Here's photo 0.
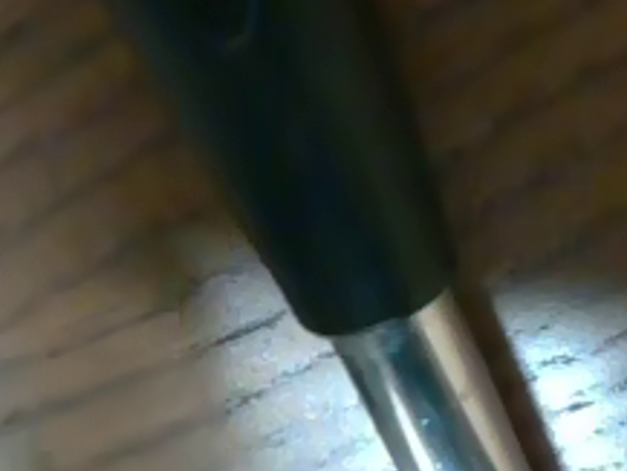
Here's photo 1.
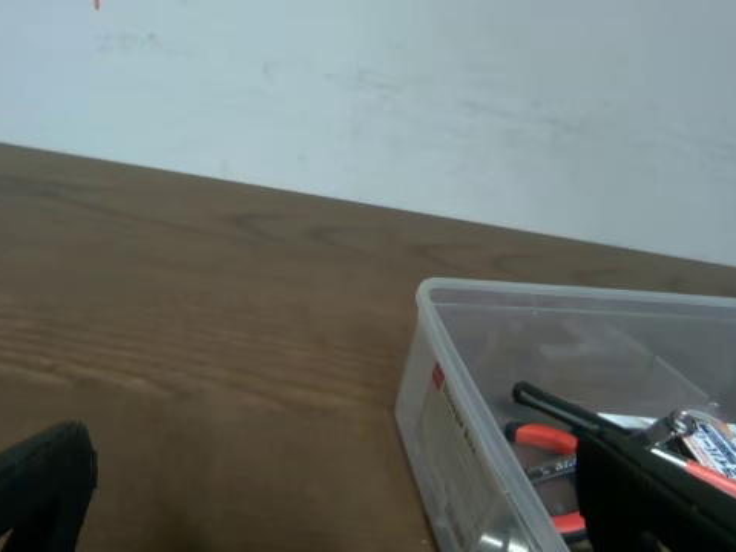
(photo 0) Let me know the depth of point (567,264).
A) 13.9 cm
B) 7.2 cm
B) 7.2 cm
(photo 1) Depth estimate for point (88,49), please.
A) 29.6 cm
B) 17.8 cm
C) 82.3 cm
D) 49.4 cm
D) 49.4 cm
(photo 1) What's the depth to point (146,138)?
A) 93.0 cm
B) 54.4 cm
B) 54.4 cm
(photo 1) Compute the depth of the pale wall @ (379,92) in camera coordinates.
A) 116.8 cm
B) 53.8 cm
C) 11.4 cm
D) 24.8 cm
B) 53.8 cm
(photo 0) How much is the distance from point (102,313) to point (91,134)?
1.6 cm
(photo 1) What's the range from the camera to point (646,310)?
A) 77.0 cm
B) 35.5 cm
B) 35.5 cm
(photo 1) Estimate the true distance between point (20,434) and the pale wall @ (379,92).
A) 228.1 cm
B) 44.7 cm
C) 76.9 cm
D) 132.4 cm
B) 44.7 cm
